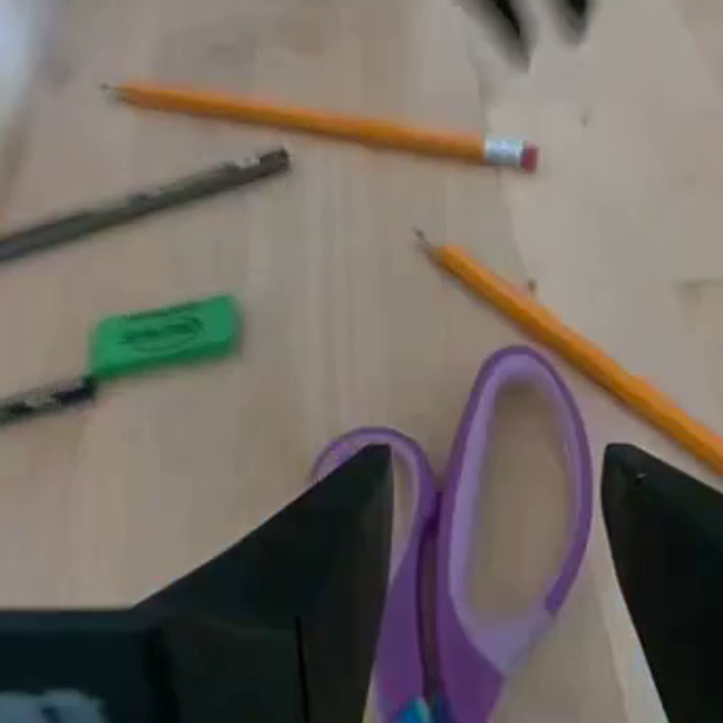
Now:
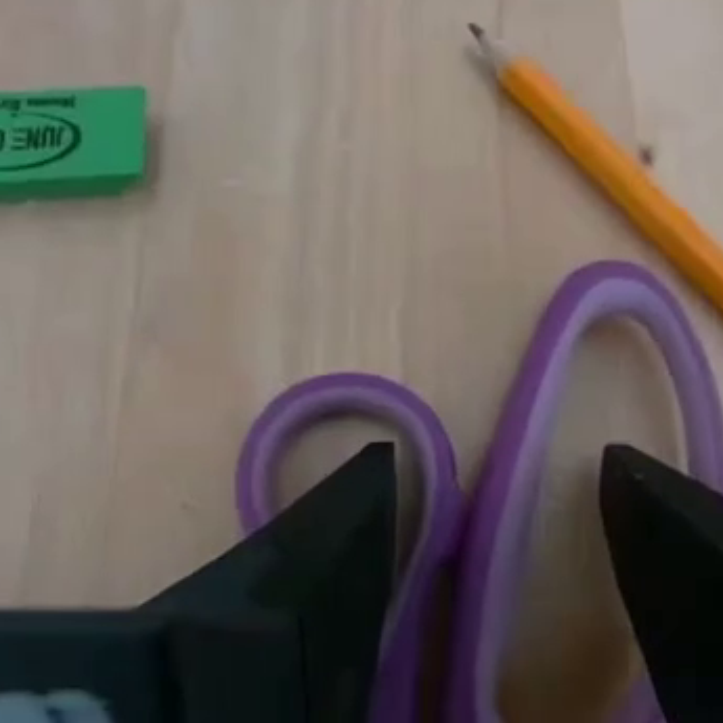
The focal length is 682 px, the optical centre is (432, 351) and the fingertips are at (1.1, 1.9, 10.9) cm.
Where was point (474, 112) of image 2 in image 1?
[423, 277]
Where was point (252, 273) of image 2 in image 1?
[302, 387]
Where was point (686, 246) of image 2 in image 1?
[554, 333]
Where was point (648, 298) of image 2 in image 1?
[534, 364]
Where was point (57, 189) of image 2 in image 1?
[189, 356]
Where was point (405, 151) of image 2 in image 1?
[384, 305]
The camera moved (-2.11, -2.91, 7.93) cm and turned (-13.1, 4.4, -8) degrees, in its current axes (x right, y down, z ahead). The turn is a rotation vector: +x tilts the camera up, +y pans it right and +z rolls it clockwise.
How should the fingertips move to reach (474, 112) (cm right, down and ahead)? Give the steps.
Match in image 1: (423, 277)
Lens distortion: small
Corrected for the turn = (423, 277) rotated by (13.1, -4.4, 8) degrees = (391, 108)
Shift in x = 391 - 474 = -83 px
Pixels from centre = 391 - 432 = -41 px
Depth = (focal length * move right - pixels from centre * move ahead) / shift = (682 * (-2.11) - (-41) * 7.93) / (-83) = (-1439.02 - (-325.13)) / (-83) = -1113.89 / (-83) = 13.4 cm
Right of the camera = (x - centre x) * depth / focal length = (474 - 432) * 13.4 / 682 = 0.8 cm
Down from the camera = (y - centre y) * depth / focal length = (112 - 351) * 13.4 / 682 = -4.7 cm
From the fingertips = (right, down, depth) - fingertips = (0.8, -4.7, 13.4) - (1.1, 1.9, 10.9) = (-0.3, -6.6, 2.5) cm
Between the fingers? no
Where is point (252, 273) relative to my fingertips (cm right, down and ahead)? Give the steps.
Match in image 1: (302, 387)
Lens distortion: small
Corrected for the turn = (302, 387) rotated by (13.1, -4.4, 8) degrees = (251, 206)
Shift in y = 206 - 273 = -67 px
Pixels from centre = 206 - 351 = -145 px
Depth = (focal length * move down - pixels from centre * move ahead) / shift = (682 * (-2.91) - (-145) * 7.93) / (-67) = (-1984.62 - (-1149.85)) / (-67) = -834.77 / (-67) = 12.5 cm
Right of the camera = (x - centre x) * depth / focal length = (252 - 432) * 12.5 / 682 = -3.3 cm
Down from the camera = (y - centre y) * depth / focal length = (273 - 351) * 12.5 / 682 = -1.4 cm
From the fingertips = (right, down, depth) - fingertips = (-3.3, -1.4, 12.5) - (1.1, 1.9, 10.9) = (-4.4, -3.3, 1.6) cm
Between the fingers? no
